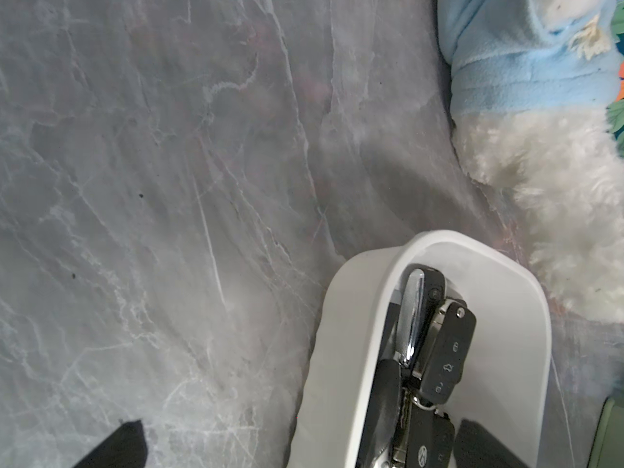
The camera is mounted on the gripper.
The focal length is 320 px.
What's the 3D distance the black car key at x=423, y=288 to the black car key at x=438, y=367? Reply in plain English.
A string stretched from the black car key at x=423, y=288 to the black car key at x=438, y=367 would measure 1.9 inches.
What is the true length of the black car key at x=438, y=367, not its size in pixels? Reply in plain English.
In real life, the black car key at x=438, y=367 is about 2.5 inches long.
